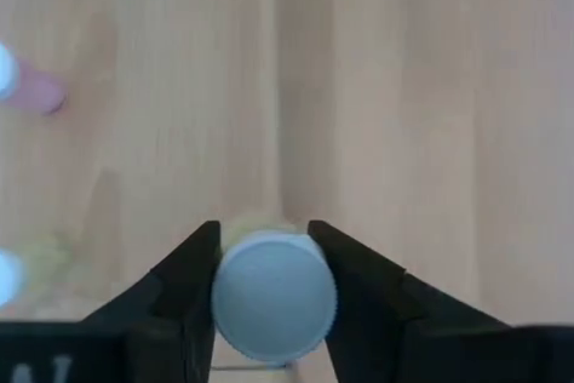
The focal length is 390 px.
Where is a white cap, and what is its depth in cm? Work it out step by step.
Pixel: (274, 293)
Edge pixels: (274, 233), (274, 361)
Size in the image = 361 - 233 = 128 px
Actual size ~ 2.6 cm
Depth = focal length * actual size / size in the image = 390 * 2.6 / 128 = 7.9 cm
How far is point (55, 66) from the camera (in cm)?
23.3
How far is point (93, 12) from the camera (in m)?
0.233
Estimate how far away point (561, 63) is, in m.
0.271
